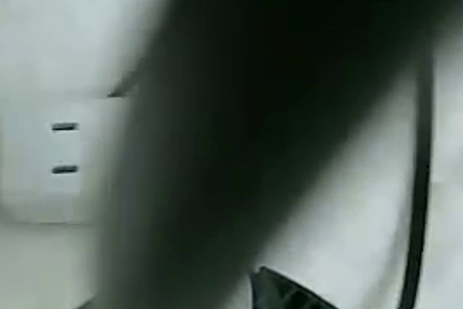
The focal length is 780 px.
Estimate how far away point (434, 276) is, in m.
0.215
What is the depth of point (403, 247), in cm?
21.6
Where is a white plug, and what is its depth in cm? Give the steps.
Position in the image: (45, 160)
Opposite edges: (48, 106), (48, 223)
Apparent size = 223 - 106 = 117 px
Actual size ≈ 3.2 cm
Distance from the camera = focal length × actual size / apparent size = 780 × 3.2 / 117 = 21.3 cm
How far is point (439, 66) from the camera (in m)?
0.232
